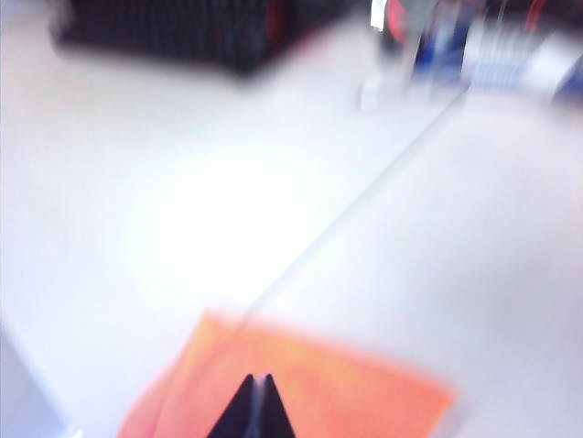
What's the camera's distance to the point at x=303, y=333?
Answer:
about 0.340 meters
distance from camera to the point at x=69, y=56?
Answer:
about 0.642 meters
Estimate the camera's range to the point at x=145, y=185.
Answer:
about 0.464 meters
From the camera, how far is the point at x=526, y=152?
Answer:
about 0.414 meters
